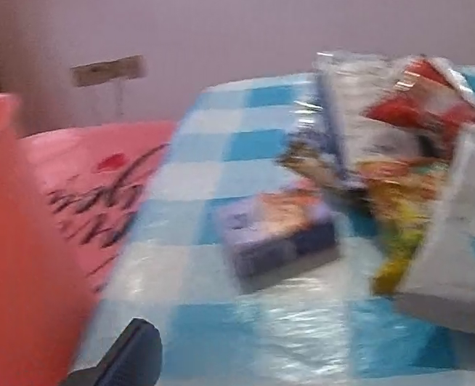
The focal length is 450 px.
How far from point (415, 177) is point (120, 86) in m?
1.684

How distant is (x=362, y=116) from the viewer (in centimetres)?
32.3

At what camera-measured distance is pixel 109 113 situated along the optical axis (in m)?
1.872

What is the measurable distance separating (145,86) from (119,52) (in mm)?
181

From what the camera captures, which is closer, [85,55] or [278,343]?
[278,343]

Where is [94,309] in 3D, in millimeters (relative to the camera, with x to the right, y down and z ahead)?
(-107, 83, 306)

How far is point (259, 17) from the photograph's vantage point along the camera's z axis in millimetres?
1488

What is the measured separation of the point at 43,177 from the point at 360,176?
0.593 meters

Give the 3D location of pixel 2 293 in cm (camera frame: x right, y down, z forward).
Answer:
(-14.1, 5.6, 23.1)

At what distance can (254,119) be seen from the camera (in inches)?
18.98

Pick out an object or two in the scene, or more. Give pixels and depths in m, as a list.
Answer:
- red snack bag (426, 100): 0.295 m
- small purple box (277, 234): 0.288 m

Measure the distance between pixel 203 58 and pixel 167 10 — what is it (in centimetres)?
23.3

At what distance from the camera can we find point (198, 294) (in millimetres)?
294

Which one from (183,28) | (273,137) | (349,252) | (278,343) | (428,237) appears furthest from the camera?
(183,28)

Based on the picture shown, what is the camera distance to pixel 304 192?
316 mm

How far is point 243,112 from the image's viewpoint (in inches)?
19.74

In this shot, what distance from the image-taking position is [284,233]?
28.7 centimetres

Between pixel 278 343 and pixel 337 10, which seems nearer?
pixel 278 343
